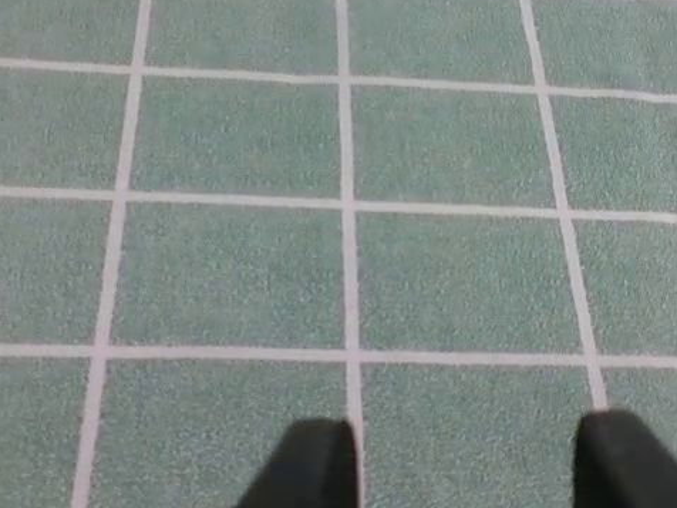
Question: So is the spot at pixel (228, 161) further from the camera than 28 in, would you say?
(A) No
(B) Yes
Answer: (A)

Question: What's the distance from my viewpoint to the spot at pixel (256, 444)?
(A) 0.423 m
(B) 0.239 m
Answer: (B)

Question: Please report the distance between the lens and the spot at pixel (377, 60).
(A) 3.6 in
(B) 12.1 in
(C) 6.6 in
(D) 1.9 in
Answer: (B)

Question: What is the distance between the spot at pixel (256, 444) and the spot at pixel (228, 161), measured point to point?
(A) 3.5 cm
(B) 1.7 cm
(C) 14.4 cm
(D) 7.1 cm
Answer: (D)

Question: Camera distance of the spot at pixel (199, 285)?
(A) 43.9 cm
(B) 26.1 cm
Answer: (B)

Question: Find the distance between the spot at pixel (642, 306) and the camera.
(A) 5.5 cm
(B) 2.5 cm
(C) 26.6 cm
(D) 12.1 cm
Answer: (C)

